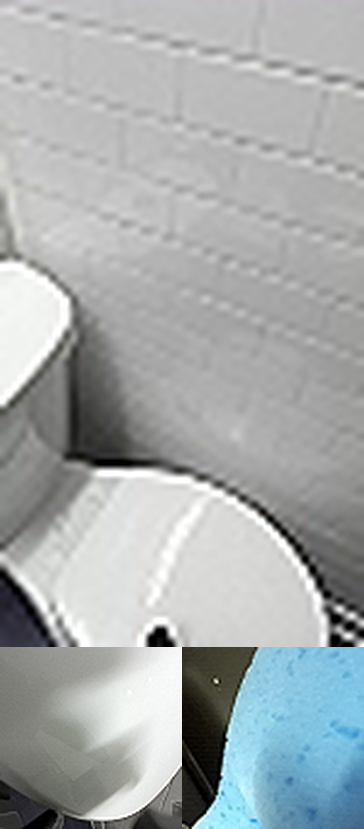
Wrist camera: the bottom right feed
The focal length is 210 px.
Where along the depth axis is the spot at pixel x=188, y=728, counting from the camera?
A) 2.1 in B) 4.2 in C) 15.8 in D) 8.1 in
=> D)
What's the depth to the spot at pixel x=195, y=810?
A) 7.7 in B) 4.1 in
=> A)
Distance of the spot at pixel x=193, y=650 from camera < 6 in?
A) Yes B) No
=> B)
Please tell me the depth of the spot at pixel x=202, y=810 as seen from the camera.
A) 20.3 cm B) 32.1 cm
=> A)
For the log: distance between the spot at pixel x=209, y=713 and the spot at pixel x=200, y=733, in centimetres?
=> 2.4 cm
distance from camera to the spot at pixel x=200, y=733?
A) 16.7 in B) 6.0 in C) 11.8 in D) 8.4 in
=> D)
